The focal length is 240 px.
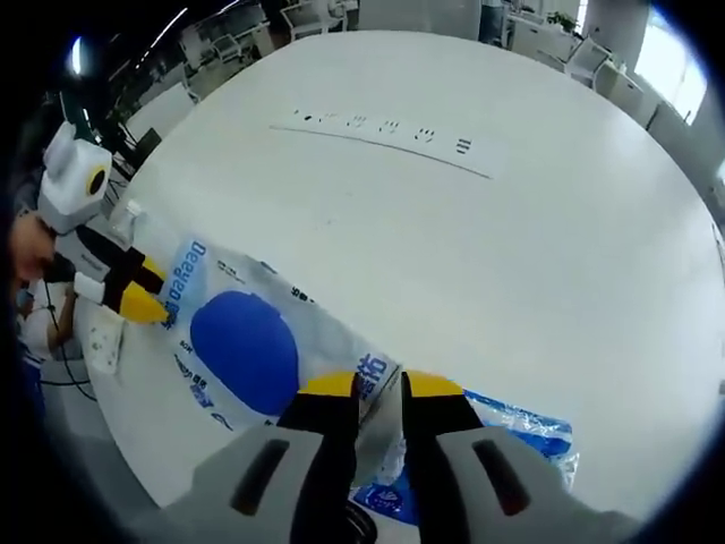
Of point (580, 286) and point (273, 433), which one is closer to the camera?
point (273, 433)

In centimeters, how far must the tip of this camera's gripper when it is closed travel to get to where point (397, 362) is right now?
2.0

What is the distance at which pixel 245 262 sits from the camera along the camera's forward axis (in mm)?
174

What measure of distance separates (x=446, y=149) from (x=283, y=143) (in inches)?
7.44

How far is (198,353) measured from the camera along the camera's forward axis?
14.9 centimetres

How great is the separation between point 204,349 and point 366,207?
7.14 inches

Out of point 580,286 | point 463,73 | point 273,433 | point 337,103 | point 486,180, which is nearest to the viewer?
point 273,433

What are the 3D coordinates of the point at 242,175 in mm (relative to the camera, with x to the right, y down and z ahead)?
(-155, -104, 237)

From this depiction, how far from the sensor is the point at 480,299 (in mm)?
156

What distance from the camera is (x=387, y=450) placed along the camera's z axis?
11.7 cm

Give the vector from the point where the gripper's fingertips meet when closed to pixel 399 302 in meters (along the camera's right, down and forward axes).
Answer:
(0.005, -0.029, 0.034)

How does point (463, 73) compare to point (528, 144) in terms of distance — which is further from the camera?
point (463, 73)

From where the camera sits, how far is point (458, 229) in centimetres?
17.9

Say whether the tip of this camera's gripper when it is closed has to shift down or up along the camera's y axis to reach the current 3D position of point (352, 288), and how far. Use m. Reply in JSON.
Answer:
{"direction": "up", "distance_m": 0.038}

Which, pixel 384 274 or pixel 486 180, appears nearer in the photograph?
pixel 384 274

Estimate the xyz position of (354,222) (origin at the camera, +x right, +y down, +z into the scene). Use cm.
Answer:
(-1.7, -3.3, 19.1)

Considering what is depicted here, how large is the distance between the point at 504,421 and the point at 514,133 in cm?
29.8

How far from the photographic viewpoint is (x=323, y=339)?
5.71 inches

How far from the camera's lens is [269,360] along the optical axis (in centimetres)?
14.2

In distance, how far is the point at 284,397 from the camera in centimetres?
13.2

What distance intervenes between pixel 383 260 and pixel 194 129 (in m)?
0.51

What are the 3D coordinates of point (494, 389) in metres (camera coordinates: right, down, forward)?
(0.080, 0.084, 0.130)

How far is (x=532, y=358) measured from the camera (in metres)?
0.13

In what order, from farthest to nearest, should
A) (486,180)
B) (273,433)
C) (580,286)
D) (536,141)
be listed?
(536,141)
(486,180)
(580,286)
(273,433)

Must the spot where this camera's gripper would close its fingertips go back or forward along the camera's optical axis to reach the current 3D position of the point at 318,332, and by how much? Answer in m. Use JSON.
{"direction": "forward", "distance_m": 0.019}

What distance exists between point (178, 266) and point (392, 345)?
19.7 cm

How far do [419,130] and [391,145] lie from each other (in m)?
0.04
